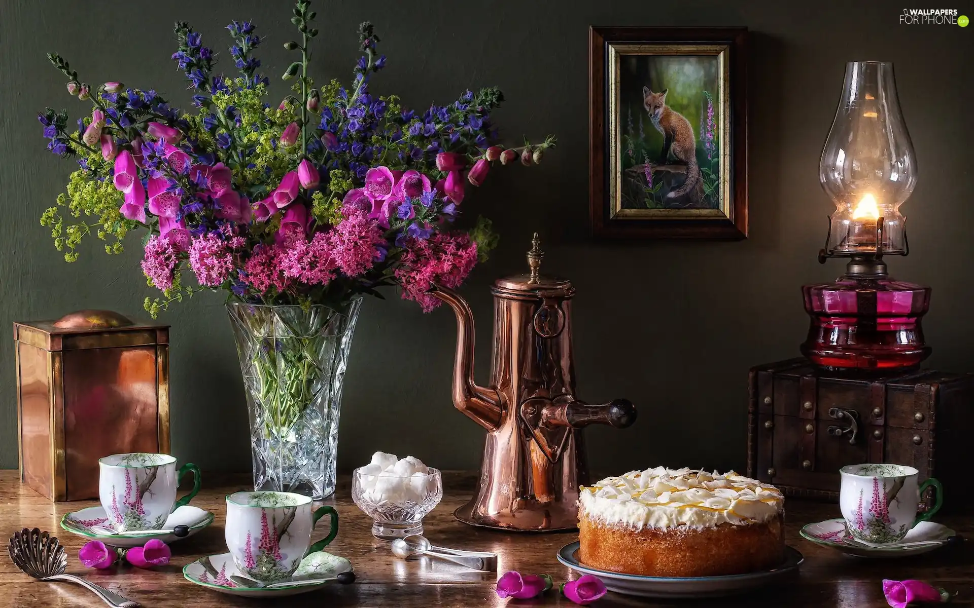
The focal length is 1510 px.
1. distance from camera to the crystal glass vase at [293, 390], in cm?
Roughly 167.2 centimeters
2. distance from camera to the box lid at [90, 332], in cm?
Roughly 169.4 centimeters
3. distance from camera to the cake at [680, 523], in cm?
Roughly 138.4 centimeters
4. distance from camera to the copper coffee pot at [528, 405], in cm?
Roughly 161.0 centimeters
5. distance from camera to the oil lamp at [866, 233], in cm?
Roughly 175.6 centimeters
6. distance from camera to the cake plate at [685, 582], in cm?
Roughly 137.1 centimeters
